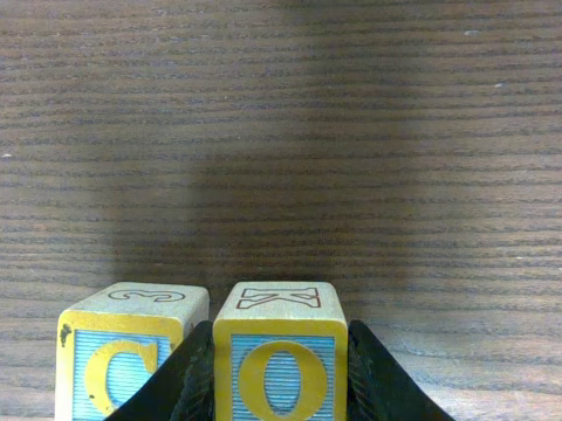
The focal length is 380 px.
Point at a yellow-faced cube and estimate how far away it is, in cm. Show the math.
Position in the image: (279, 326)
Edges: (216, 351), (347, 351)
Span in the image = 347 - 216 = 131 px
Real span ~ 2.8 cm
Distance from the camera = focal length * real span / span in the image = 380 * 2.8 / 131 = 8.1 cm
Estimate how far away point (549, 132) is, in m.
0.113
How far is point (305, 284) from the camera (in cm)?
10.7
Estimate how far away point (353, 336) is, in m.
0.083
